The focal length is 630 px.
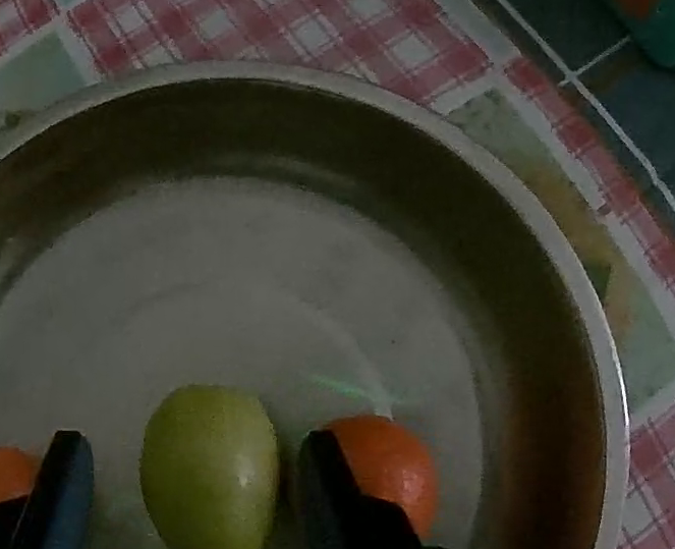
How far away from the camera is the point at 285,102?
18.3cm

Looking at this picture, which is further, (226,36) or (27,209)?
(226,36)

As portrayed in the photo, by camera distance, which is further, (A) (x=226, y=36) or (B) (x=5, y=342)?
(A) (x=226, y=36)

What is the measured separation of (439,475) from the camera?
17.6cm

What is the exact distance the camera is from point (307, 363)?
0.189 m

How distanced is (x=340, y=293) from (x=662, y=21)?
15.7cm

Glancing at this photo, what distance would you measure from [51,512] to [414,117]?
0.450ft

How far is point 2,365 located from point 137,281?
0.057 meters

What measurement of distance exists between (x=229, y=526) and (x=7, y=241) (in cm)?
12.2

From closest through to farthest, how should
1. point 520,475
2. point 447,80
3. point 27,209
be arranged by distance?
point 520,475 < point 27,209 < point 447,80

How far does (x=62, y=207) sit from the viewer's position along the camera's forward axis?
7.68 inches

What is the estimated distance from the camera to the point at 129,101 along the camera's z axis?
0.599 ft

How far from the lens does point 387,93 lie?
17.6 cm

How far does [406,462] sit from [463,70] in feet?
0.450

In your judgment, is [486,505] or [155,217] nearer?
[486,505]

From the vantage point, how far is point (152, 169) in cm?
19.8

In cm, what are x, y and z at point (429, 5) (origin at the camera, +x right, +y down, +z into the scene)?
(3.9, -10.1, 22.2)

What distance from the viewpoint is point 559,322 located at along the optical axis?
16.2 cm

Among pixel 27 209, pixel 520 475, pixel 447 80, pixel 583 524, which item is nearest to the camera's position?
pixel 583 524

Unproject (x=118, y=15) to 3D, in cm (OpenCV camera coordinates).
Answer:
(-8.5, -10.7, 22.9)

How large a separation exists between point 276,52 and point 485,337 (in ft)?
0.407

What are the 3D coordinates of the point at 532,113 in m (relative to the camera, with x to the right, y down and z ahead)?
(0.071, -0.055, 0.208)

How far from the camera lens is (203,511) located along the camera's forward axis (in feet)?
0.474
